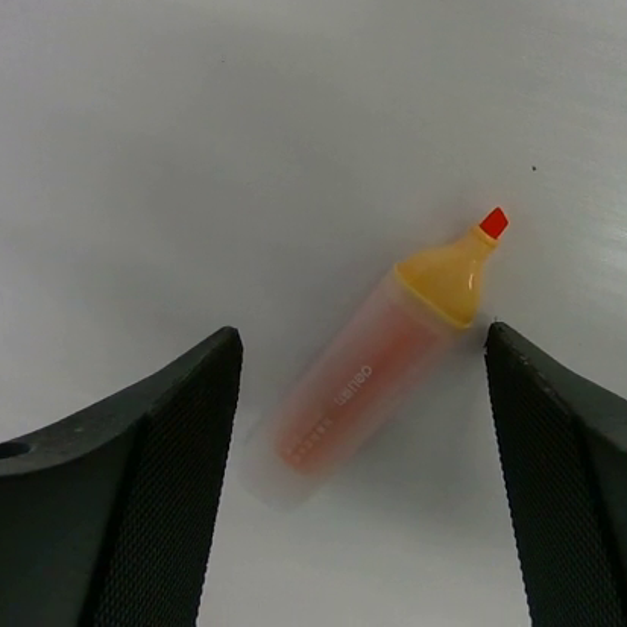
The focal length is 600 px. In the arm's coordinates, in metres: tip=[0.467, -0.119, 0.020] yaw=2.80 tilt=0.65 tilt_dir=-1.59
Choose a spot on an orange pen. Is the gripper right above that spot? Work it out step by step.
Orange pen: pixel (424, 304)
Spot straight below the gripper: (360, 339)
Offset right in the picture ≈ 0.016 m
Offset up in the picture ≈ 0.011 m
Picture right, in the arm's axes = (cos(yaw), sin(yaw)) = (cos(2.80), sin(2.80)) = (-0.942, 0.335)
Picture up, in the arm's axes = (-sin(yaw), cos(yaw)) = (-0.335, -0.942)
Move = offset right · picture right + offset up · picture up = 0.016 · (-0.942, 0.335) + 0.011 · (-0.335, -0.942) = (-0.019, -0.005) m
Target = tip + move = (0.467, -0.119) + (-0.019, -0.005) = (0.448, -0.124) m
Distance to move = √((-0.019)² + (-0.005)²) = 0.01965 m
Lined up (within 0.02 m)? 0.01965 < 0.02, so yes
